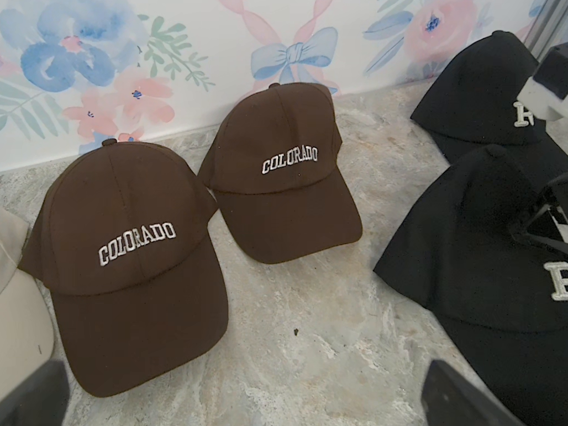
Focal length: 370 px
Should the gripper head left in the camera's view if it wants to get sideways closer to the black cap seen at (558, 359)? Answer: no
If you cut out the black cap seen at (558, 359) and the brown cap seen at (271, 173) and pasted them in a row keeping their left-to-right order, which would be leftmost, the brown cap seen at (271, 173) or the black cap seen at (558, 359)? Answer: the brown cap
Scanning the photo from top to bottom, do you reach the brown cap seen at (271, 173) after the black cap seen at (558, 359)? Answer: no
